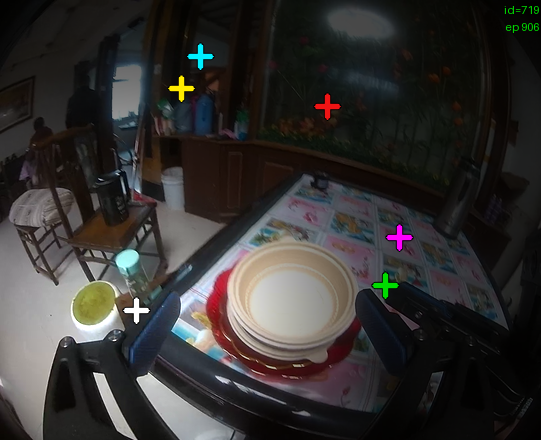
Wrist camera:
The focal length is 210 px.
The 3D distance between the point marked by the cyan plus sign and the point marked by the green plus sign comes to 279 cm.
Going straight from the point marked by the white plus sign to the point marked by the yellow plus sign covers 212 cm.
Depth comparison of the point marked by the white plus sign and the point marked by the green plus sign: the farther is the point marked by the white plus sign.
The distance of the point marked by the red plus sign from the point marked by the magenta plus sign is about 114 cm.
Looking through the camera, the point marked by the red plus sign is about 127 cm away.
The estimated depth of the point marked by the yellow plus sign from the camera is 172 cm.
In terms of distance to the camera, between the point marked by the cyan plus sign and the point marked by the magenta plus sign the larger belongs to the point marked by the cyan plus sign.
